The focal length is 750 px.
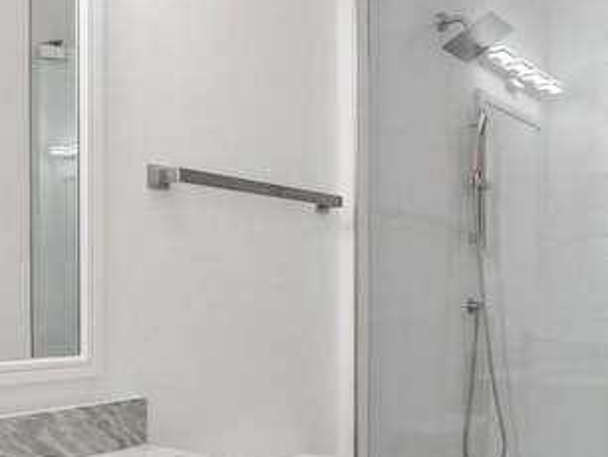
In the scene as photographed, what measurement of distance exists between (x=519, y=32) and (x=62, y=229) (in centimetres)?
115

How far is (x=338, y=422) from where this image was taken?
206 centimetres

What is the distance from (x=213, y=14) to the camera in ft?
5.55

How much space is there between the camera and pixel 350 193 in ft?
6.88

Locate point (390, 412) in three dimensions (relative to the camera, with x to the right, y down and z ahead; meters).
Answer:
(0.25, 0.52, 2.07)

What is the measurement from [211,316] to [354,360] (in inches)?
22.3

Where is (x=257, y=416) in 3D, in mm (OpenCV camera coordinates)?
(-105, 440, 1768)

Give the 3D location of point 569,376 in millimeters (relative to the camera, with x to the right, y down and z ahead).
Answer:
(630, 352, 1705)

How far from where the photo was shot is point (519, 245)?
1.80 m

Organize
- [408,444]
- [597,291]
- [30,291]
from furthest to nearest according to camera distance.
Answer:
[408,444] > [597,291] > [30,291]

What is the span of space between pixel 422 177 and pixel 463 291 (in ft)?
1.08

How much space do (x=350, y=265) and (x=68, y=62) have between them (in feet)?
3.14

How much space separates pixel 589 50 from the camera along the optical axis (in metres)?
1.68

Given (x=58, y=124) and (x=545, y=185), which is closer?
(x=58, y=124)

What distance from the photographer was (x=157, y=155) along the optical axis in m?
1.55

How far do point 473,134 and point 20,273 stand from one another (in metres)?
1.10

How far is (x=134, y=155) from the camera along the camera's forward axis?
4.92 feet

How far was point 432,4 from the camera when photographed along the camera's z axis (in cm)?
200

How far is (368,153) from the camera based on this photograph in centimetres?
213

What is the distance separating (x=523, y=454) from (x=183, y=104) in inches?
45.1

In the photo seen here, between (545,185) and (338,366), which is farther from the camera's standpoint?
(338,366)

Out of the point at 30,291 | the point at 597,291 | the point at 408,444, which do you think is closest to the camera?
the point at 30,291

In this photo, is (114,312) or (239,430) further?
(239,430)
